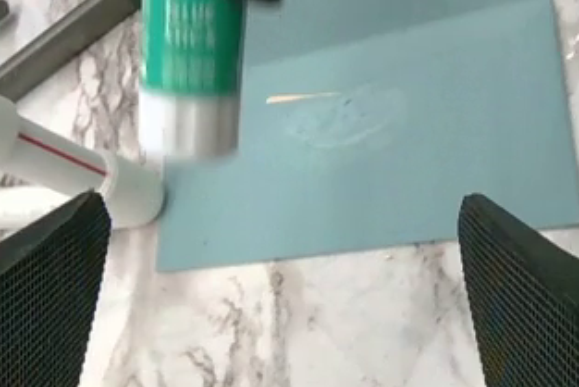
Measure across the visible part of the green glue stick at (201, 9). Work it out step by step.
True size ≈ 1.8 cm
Endpoints: (144, 8), (243, 11)
Size in pixels = √((243 - 144)² + (11 - 8)²) = 99 px
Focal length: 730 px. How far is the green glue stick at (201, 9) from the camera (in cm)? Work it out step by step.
Depth = focal length · true size / size in pixels = 730 · 1.8 / 99 = 13.3 cm
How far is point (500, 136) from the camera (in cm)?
32.9
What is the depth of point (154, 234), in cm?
39.9
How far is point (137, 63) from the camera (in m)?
0.454
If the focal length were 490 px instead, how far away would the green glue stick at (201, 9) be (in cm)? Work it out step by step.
Depth = focal length · true size / size in pixels = 490 · 1.8 / 99 = 8.9 cm
